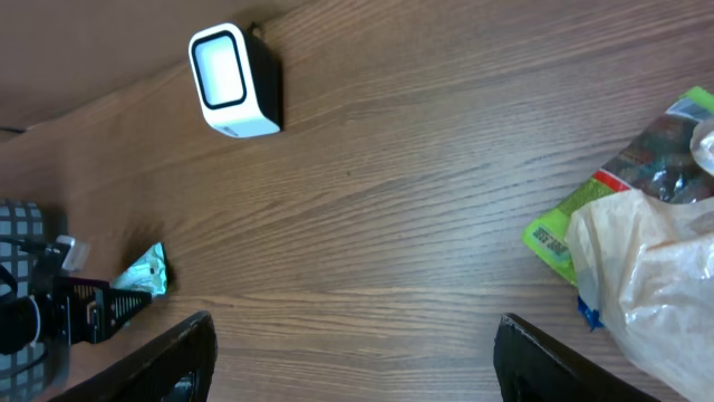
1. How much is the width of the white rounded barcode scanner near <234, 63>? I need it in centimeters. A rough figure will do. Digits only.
11
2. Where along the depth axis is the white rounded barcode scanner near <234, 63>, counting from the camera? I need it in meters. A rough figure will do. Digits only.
0.43
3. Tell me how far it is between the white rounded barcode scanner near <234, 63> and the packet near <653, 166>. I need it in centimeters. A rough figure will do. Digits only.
42
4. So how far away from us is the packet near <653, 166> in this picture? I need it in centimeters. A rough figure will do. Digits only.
28
